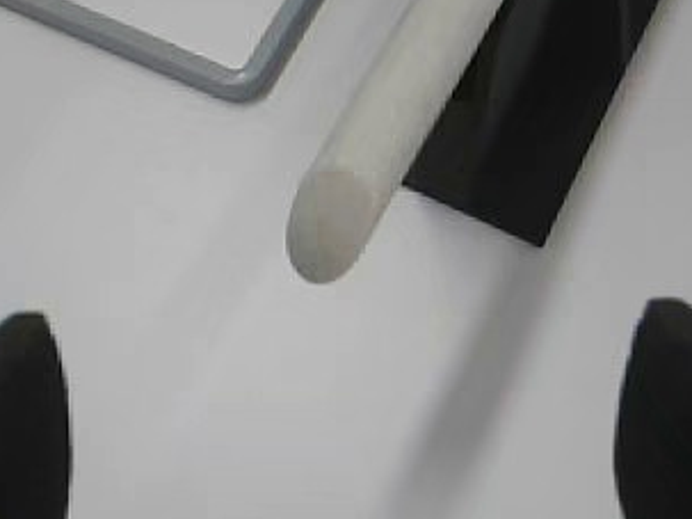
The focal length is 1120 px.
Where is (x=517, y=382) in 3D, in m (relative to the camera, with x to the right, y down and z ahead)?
(0.055, 0.039, 0.364)

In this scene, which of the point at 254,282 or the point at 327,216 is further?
the point at 254,282

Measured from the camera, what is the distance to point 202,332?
37.2 centimetres

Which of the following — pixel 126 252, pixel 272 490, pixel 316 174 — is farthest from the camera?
pixel 126 252

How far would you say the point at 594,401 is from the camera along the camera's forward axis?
361mm

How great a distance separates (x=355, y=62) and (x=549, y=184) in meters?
0.085

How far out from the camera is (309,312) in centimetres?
37.4

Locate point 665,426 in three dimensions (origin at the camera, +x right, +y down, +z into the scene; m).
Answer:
(0.030, 0.016, 0.108)

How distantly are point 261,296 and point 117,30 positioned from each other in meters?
0.114

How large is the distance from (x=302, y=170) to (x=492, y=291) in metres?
0.078

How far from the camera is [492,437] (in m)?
0.358

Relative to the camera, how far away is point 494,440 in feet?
1.173

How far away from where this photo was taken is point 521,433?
1.175 ft

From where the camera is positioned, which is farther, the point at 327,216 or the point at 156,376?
the point at 156,376

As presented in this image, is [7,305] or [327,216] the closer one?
[327,216]

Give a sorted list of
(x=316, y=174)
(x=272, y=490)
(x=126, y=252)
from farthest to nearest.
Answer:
(x=126, y=252), (x=272, y=490), (x=316, y=174)

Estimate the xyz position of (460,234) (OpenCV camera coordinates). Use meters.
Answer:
(0.039, -0.009, 0.382)

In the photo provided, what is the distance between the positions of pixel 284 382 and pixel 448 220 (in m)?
0.078

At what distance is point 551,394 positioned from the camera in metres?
0.362

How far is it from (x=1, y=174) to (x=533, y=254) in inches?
7.35

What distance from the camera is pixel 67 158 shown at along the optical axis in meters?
0.395

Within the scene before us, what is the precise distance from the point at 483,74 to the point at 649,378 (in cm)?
19.3

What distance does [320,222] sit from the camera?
24.3cm
